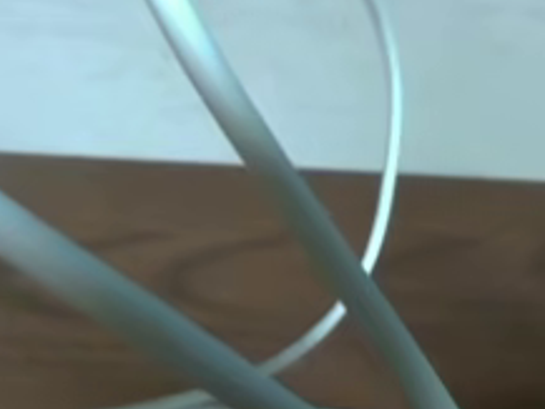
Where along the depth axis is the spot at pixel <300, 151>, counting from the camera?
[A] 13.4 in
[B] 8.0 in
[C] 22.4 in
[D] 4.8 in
C

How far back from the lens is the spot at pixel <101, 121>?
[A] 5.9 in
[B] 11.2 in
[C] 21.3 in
C

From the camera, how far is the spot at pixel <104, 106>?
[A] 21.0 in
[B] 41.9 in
A

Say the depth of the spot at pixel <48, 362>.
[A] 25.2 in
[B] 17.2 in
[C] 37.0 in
B

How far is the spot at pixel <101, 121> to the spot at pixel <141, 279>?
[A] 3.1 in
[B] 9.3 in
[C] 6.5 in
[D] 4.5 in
D

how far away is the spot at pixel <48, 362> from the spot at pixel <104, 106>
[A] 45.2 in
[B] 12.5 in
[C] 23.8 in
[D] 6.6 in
D

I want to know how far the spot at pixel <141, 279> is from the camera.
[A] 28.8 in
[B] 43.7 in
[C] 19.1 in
C

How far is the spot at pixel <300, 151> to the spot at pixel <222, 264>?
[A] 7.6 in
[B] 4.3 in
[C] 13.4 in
B

